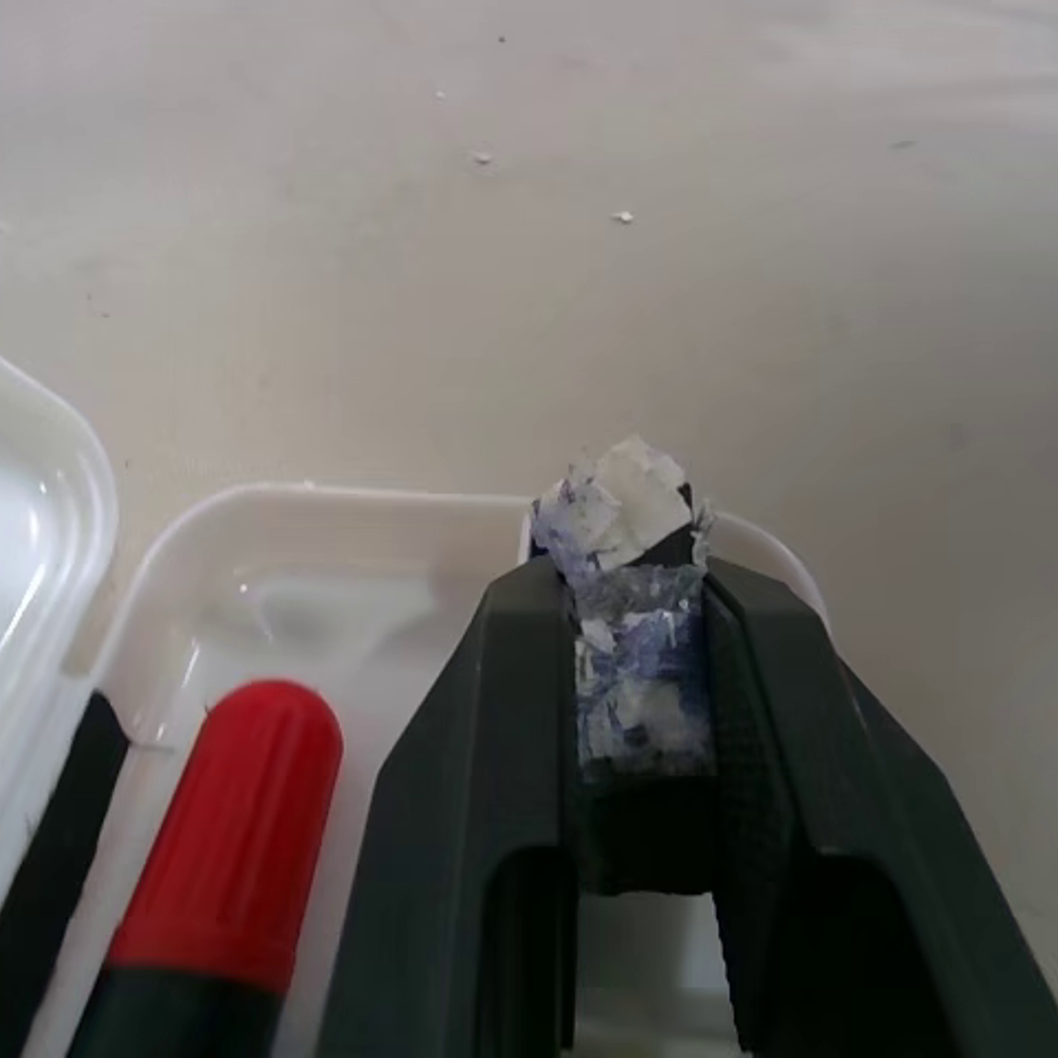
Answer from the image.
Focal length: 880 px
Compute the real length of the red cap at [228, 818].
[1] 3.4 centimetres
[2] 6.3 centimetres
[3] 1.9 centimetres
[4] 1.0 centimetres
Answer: [1]
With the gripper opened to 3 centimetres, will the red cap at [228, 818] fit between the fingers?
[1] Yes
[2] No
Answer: [1]
